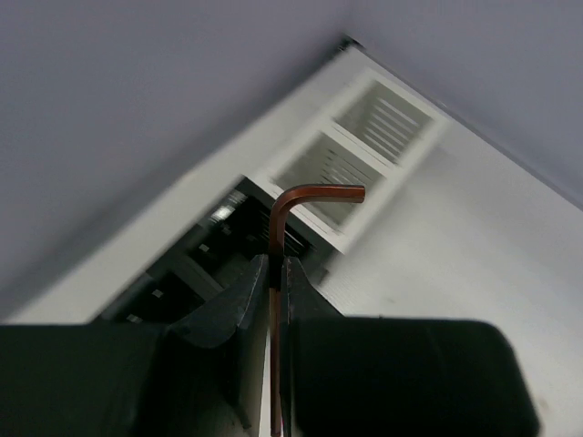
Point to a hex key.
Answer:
[274, 238]

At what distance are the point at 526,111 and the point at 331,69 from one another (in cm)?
27.8

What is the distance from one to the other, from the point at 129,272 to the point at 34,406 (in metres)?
0.411

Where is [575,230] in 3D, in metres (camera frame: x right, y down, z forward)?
(0.385, 0.009, 0.471)

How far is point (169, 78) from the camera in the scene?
36.6 centimetres

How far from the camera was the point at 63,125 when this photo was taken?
308mm

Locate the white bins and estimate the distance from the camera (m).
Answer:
[321,171], 0.397 m

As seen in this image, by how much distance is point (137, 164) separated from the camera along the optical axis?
16.52 inches

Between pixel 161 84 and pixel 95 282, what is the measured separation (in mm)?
230

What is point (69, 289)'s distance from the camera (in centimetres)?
39.4

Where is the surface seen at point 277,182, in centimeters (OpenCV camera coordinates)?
(-0.9, -3.7, 32.3)

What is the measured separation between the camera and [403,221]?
458 millimetres

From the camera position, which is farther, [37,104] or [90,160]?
[90,160]

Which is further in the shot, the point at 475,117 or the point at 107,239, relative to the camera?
the point at 475,117

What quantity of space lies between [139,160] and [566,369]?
0.546 meters

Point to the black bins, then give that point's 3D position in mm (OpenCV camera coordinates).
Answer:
(205, 246), at (-70, 19, 305)

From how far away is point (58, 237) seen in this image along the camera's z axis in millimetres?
401

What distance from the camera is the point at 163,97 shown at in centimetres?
37.9

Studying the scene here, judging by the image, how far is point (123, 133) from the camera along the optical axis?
369 millimetres
